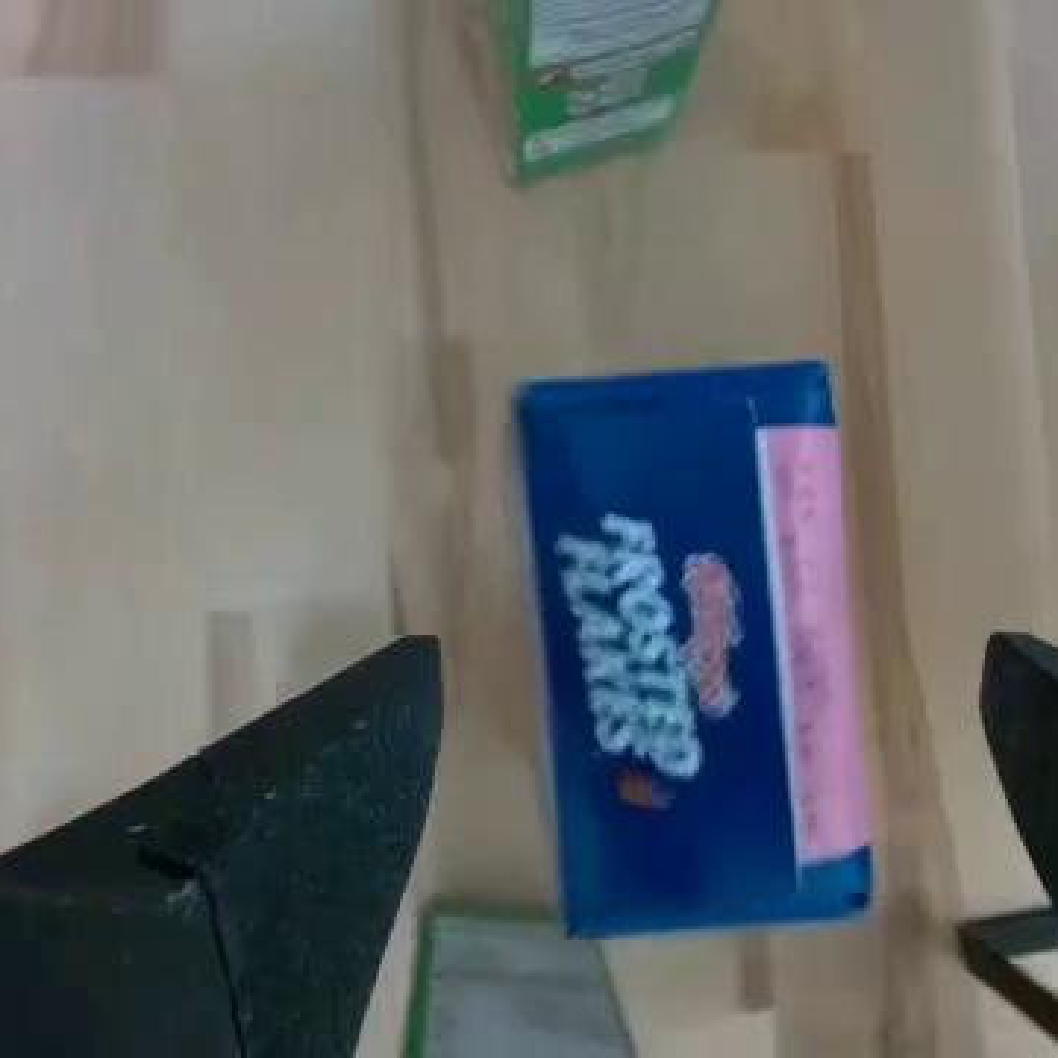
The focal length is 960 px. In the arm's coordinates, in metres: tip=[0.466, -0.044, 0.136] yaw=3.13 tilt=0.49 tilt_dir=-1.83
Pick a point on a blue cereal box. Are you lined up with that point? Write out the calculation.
Blue cereal box: at (697, 648)
Spot straight below the gripper: (727, 682)
Error right in the picture ≈ -0.004 m
Error up in the picture ≈ 0.004 m
Picture right, in the arm's axes = (cos(yaw), sin(yaw)) = (cos(3.13), sin(3.13)) = (-1.000, 0.012)
Picture up, in the arm's axes = (-sin(yaw), cos(yaw)) = (-0.012, -1.000)
Move = error right × picture right + error up × picture up = -0.004 × (-1.000, 0.012) + 0.004 × (-0.012, -1.000) = (0.004, -0.004) m
New position = tip + move = (0.466, -0.044) + (0.004, -0.004) = (0.470, -0.048) m
Distance to move = √(0.004² + (-0.004)²) = 0.006 m
Lined up (within 0.02 m)? 0.006 < 0.02, so yes
